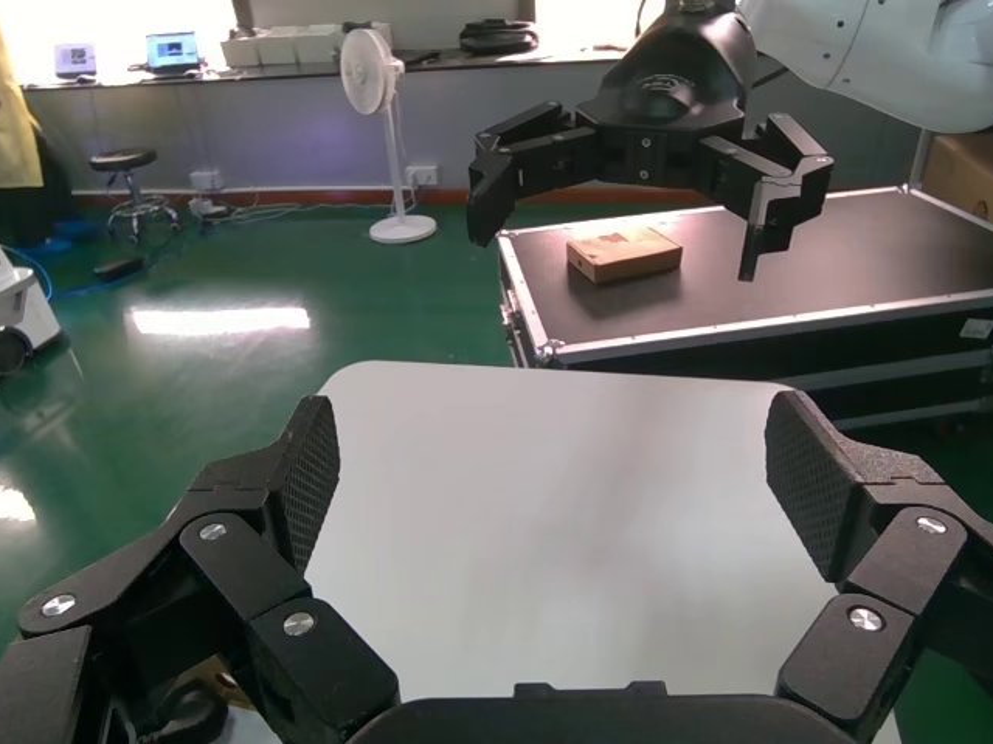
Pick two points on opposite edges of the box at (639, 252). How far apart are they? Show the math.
True size ≈ 27.5 cm
Edges: (570, 263), (678, 246)
Size in pixels = √((678 − 570)² + (263 − 246)²) = 109 px
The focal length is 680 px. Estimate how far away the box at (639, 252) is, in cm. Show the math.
Depth = focal length × true size / size in pixels = 680 × 27.5 / 109 = 171.6 cm
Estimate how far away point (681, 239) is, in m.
1.870
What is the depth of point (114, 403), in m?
2.335
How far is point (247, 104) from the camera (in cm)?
377.6
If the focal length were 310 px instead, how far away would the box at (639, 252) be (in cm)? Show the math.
Depth = focal length × true size / size in pixels = 310 × 27.5 / 109 = 78.2 cm
